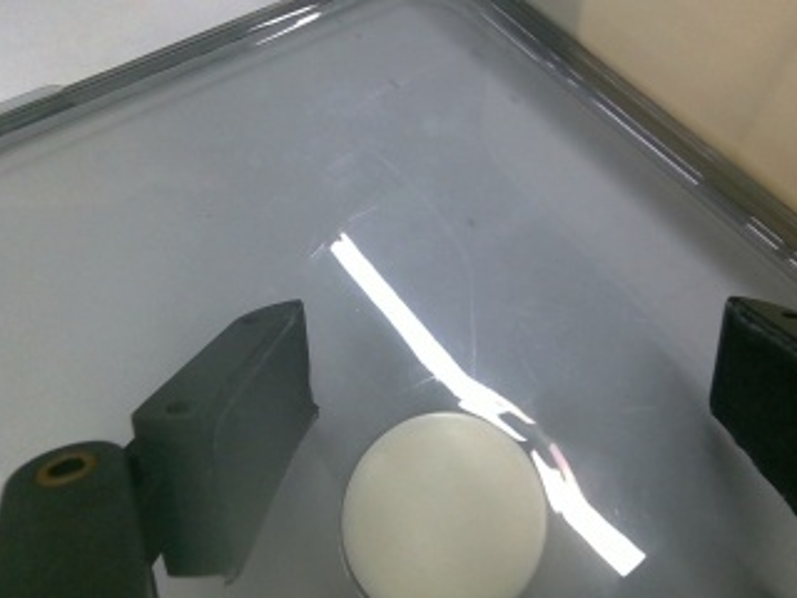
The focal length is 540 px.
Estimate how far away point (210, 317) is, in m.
0.118
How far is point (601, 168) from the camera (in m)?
0.138
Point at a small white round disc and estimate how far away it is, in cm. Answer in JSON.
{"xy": [444, 504], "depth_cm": 9.5}
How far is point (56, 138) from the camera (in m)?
0.144
